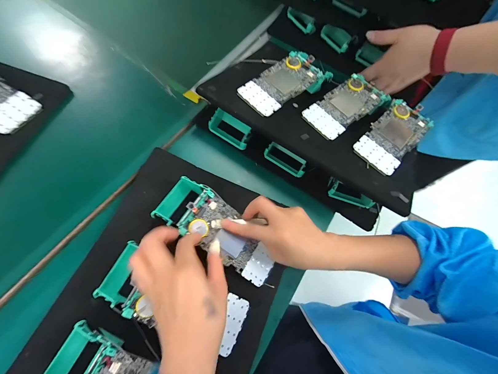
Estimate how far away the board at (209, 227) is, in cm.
32.6
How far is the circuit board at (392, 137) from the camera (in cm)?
36.2
